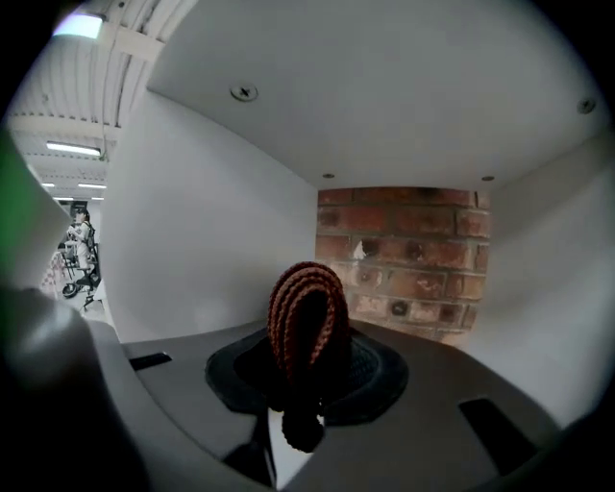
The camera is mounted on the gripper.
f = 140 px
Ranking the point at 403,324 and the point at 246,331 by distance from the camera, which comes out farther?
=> The point at 403,324
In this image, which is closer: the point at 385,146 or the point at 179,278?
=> The point at 179,278
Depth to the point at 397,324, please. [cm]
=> 25 cm
